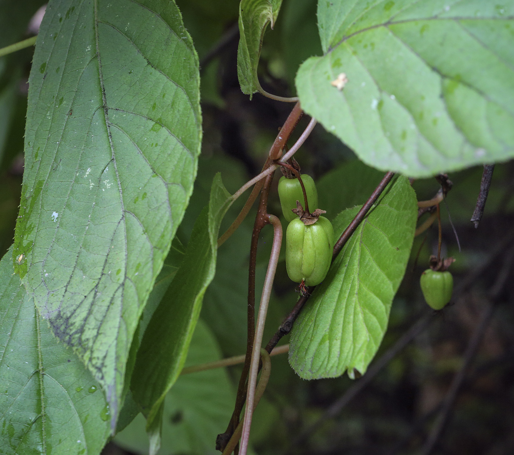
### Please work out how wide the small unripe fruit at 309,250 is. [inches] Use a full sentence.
From the image, the width of the small unripe fruit at 309,250 is estimated at 0.6 inches.

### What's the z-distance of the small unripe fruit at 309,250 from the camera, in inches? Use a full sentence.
The camera sees the small unripe fruit at 309,250 at a depth of 8.1 inches.

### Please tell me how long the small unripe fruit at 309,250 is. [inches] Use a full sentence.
Lengthwise, the small unripe fruit at 309,250 comes in at around 0.9 inches.

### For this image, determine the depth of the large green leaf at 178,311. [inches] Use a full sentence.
Along the camera's viewing axis, the large green leaf at 178,311 is 7.6 inches out.

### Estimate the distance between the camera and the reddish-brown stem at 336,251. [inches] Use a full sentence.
The distance from the camera to the reddish-brown stem at 336,251 is 8.7 inches.

